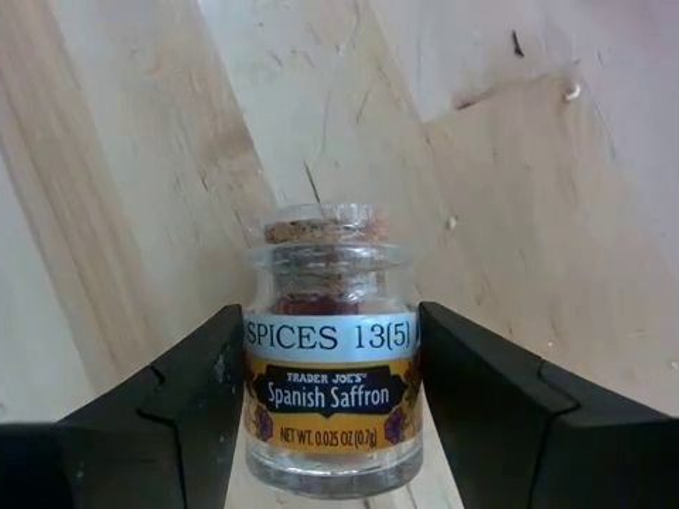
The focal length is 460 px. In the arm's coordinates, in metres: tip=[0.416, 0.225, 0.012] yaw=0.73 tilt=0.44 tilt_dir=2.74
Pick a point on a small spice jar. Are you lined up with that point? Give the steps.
Small spice jar: at (331, 422)
Where the gripper would land: (345, 333)
Gap right in the picture ≈ -0.001 m
Gap up in the picture ≈ -0.015 m
Picture right, in the arm's axes = (cos(yaw), sin(yaw)) = (cos(0.73), sin(0.73)) = (0.745, 0.667)
Picture up, in the arm's axes = (-sin(yaw), cos(yaw)) = (-0.667, 0.745)
Move = gap right * picture right + gap up * picture up = -0.001 * (0.745, 0.667) + (-0.015) * (-0.667, 0.745) = (0.009, -0.012) m
New position = tip + move = (0.416, 0.225) + (0.009, -0.012) = (0.425, 0.213) m
Length of the move = sqrt(0.009^2 + (-0.012)^2) = 0.015 m
Lined up (within 0.02 m)? 0.015 < 0.02, so yes
